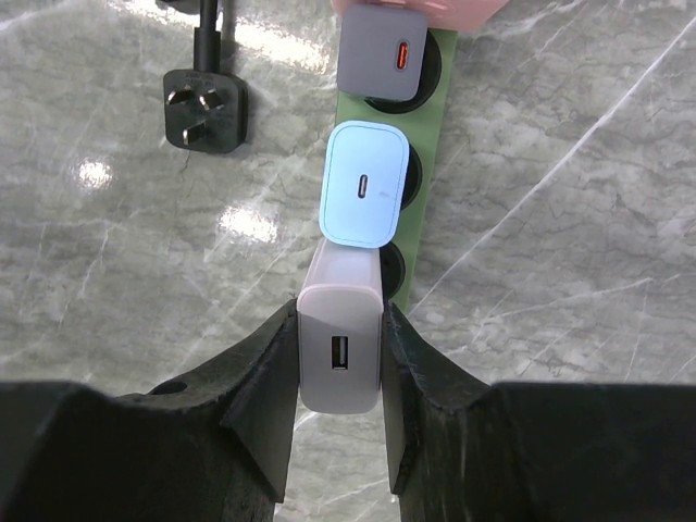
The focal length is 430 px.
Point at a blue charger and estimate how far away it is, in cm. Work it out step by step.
Pixel: (365, 168)
Endpoints: (354, 246), (372, 122)
Span in pixels = √((372 − 354)² + (246 − 122)²) = 125 px
Real span ≈ 4.2 cm
Depth = focal length × real span / span in pixels = 430 × 4.2 / 125 = 14.4 cm
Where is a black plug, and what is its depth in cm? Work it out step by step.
Pixel: (207, 102)
Endpoints: (164, 76), (235, 76)
Span in pixels = 235 − 164 = 71 px
Real span ≈ 3.1 cm
Depth = focal length × real span / span in pixels = 430 × 3.1 / 71 = 18.8 cm
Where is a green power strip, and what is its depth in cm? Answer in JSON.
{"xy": [421, 124], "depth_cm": 18.3}
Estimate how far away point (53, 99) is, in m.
0.21
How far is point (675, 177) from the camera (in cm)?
21.5
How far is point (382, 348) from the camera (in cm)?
12.8
